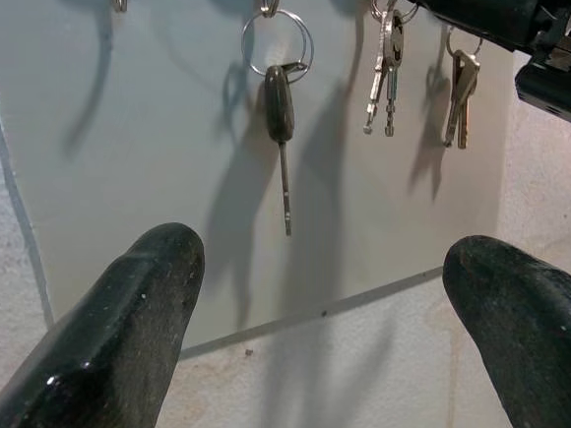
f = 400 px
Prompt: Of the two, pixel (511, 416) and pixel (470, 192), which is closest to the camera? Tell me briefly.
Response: Closer: pixel (511, 416)

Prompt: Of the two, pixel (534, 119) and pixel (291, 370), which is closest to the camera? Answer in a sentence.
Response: It looks like pixel (291, 370) is nearer.

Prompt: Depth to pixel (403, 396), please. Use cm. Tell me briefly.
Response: 30.7 centimeters from the camera.

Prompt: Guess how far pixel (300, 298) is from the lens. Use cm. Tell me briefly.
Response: Somewhere near 23.7 centimeters.

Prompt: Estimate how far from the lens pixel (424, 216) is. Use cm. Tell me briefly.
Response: 26.1 centimeters, roughly.

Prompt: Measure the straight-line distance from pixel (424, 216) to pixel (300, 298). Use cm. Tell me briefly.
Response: roughly 9.8 centimeters

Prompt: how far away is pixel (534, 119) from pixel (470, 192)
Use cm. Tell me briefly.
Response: ~8.1 centimeters

